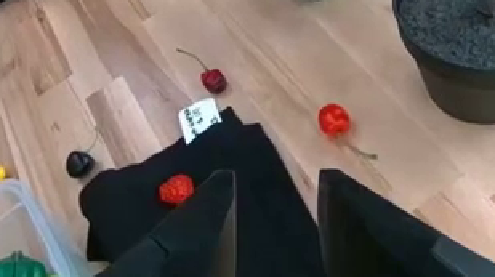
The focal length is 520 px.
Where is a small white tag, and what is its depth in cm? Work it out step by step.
Location: (201, 116)
Edge pixels: (182, 128), (217, 109)
Span in pixels = √((217 − 182)² + (128 − 109)²) = 40 px
Actual span ≈ 3.5 cm
Distance = focal length × actual span / span in pixels = 520 × 3.5 / 40 = 45.5 cm
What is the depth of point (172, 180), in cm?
41.3
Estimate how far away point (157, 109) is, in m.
0.481
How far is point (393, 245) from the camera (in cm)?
7.0
